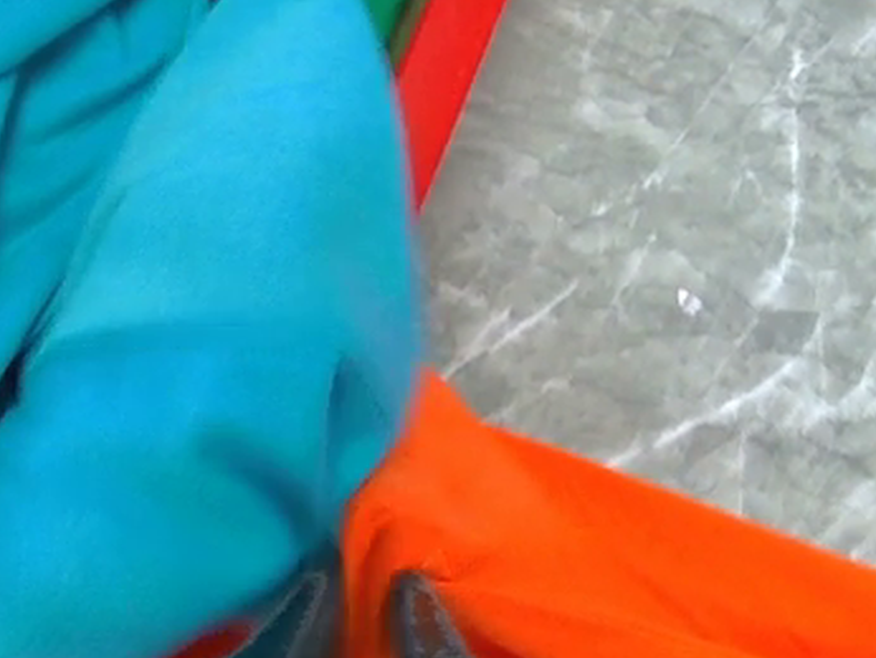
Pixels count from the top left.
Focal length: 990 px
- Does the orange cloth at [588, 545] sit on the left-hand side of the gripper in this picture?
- no
